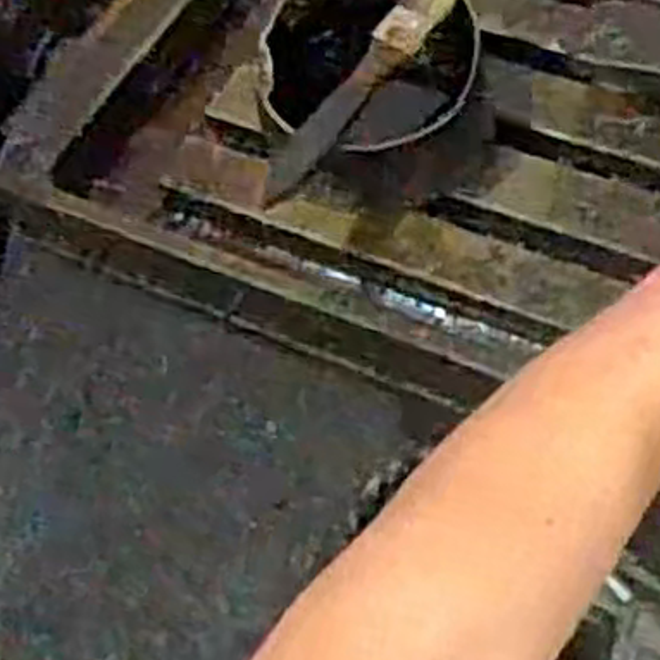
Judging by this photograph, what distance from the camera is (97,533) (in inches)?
21.32

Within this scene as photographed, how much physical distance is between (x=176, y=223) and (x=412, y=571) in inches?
12.81

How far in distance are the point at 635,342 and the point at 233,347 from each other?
0.273m

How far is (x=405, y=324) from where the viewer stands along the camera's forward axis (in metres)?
0.531

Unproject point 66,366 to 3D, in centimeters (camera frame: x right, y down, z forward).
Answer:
(-10.9, 1.3, 53.6)

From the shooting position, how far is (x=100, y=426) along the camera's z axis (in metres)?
0.547

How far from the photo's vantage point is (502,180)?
55.7cm

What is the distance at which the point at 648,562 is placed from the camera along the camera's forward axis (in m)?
0.608

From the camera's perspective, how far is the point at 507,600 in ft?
1.088

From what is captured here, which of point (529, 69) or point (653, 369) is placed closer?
point (653, 369)

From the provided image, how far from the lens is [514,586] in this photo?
333 millimetres

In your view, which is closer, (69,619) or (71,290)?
(69,619)

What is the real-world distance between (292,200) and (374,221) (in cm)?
4.0

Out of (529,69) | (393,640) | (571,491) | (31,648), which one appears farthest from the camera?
(529,69)

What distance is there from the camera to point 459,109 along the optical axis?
554 mm

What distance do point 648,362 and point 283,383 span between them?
0.918ft

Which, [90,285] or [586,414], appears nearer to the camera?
[586,414]

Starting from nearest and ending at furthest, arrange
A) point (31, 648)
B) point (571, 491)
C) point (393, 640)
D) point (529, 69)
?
1. point (393, 640)
2. point (571, 491)
3. point (31, 648)
4. point (529, 69)

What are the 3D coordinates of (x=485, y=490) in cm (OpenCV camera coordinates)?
(4.3, 4.3, 34.0)

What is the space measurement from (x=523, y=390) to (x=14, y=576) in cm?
23.5

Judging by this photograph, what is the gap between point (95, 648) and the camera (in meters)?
0.542

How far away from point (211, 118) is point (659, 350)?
0.327m

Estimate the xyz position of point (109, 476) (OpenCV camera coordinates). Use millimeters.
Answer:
(-92, 60, 548)
